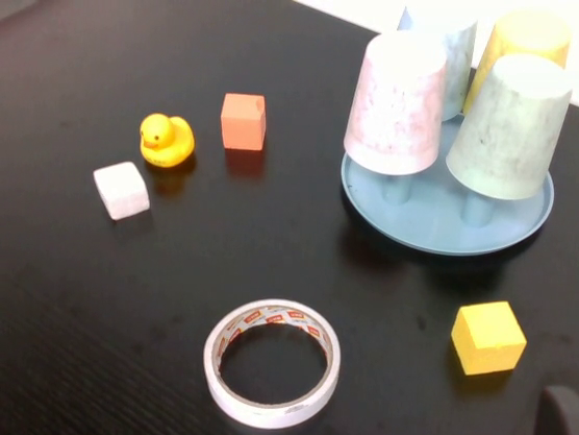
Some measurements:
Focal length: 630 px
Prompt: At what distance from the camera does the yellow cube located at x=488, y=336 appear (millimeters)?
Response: 425 mm

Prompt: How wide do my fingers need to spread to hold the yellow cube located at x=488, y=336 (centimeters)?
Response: 5.0 cm

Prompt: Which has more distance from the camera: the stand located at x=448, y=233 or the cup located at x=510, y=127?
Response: The stand

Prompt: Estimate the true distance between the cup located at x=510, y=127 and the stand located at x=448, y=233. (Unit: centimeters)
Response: 11.6 cm

